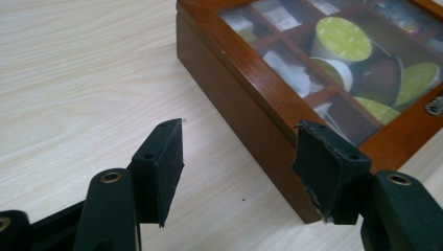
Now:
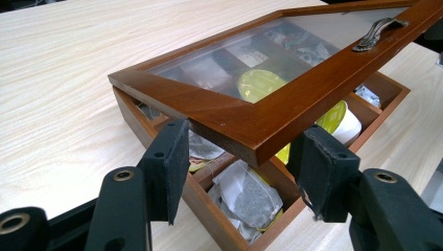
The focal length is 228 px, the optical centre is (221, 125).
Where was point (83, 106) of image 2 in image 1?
[132, 37]
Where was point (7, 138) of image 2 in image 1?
[55, 59]
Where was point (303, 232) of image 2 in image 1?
hidden
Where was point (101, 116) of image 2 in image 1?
[153, 51]
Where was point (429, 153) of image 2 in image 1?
out of view
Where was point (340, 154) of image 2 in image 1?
on the gripper
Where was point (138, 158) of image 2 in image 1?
[194, 98]
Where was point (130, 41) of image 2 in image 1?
out of view
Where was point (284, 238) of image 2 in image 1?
hidden
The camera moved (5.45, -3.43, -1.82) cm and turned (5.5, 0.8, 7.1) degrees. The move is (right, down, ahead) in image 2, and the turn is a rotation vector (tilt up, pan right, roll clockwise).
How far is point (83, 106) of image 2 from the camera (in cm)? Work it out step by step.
In image 1: (132, 37)
Lens distortion: small
With the camera's turn undone = (132, 37) rotated by (-5.5, -0.8, -7.1) degrees = (122, 72)
Parallax in x = 122 - 83 = 39 px
Pixels from centre = 122 - 221 = -99 px
Depth = (focal length * move right - pixels from centre * move ahead) / parallax = (228 * 5.45 - (-99) * (-1.82)) / 39 = (1242.6 - 180.18) / 39 = 1062.42 / 39 = 27.2 cm
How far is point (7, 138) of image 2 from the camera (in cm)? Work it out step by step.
In image 1: (55, 59)
Lens distortion: small
With the camera's turn undone = (55, 59) rotated by (-5.5, -0.8, -7.1) degrees = (48, 102)
Parallax in x = 48 - 7 = 41 px
Pixels from centre = 48 - 221 = -173 px
Depth = (focal length * move right - pixels from centre * move ahead) / parallax = (228 * 5.45 - (-173) * (-1.82)) / 41 = (1242.6 - 314.86) / 41 = 927.74 / 41 = 22.6 cm
